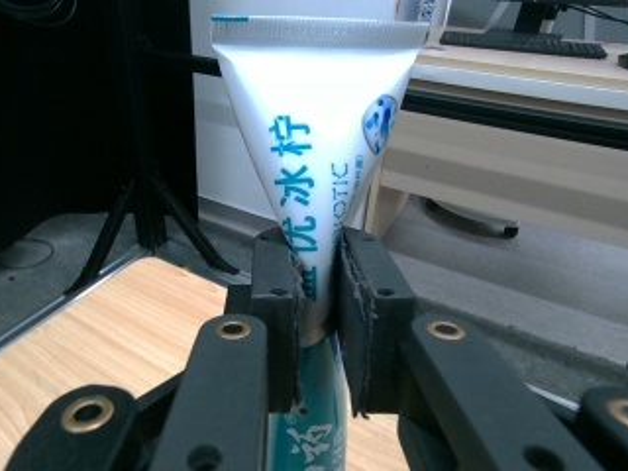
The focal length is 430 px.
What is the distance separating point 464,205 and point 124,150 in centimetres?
109.3

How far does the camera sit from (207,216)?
1.763 m

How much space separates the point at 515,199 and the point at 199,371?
53.03 inches

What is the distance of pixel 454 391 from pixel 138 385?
1.333 feet

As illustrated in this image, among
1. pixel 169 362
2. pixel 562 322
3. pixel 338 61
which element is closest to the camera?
pixel 338 61

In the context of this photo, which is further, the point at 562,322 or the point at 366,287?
the point at 562,322

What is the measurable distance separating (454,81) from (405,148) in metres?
0.266

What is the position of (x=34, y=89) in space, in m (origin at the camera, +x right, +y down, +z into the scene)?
(-0.835, -0.437, 1.197)

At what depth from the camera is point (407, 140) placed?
1323 mm

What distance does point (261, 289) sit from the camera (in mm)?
78

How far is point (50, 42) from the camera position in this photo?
117.6 centimetres

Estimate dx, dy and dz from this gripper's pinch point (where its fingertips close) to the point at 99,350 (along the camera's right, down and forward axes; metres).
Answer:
(-0.224, 0.114, 0.314)

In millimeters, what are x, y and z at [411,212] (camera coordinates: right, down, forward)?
(423, -99, 1927)

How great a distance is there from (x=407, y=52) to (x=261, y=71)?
0.030 meters

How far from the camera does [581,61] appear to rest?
119.8cm

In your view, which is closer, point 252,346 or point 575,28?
point 252,346

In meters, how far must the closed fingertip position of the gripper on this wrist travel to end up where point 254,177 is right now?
1.508

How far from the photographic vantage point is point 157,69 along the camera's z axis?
124.4cm

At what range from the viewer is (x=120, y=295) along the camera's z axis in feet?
1.637

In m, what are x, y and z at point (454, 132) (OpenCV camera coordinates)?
(0.396, -0.294, 1.253)

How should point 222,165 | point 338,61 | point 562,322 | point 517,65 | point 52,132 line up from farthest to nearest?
point 222,165
point 562,322
point 52,132
point 517,65
point 338,61

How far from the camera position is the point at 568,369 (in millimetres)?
1255

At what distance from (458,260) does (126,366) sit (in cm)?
144.0

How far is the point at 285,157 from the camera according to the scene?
8.9cm

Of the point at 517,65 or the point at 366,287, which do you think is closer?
the point at 366,287

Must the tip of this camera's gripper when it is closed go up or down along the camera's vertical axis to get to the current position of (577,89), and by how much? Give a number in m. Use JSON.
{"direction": "up", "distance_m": 0.340}

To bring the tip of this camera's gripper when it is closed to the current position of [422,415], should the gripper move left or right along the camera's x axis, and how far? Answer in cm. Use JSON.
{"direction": "right", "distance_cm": 1.9}
